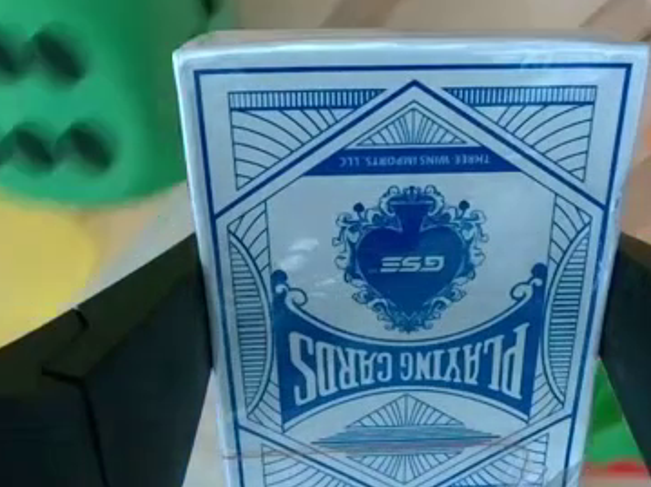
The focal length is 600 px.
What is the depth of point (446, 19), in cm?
21.8
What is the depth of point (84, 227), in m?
0.309
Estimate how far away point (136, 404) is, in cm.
7.0
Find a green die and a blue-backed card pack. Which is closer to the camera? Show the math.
Green die: pixel (48, 13), depth ≈ 15.4 cm
Blue-backed card pack: pixel (410, 158), depth ≈ 8.4 cm
Compare the depths: 8.4 < 15.4
Closer to the camera: blue-backed card pack
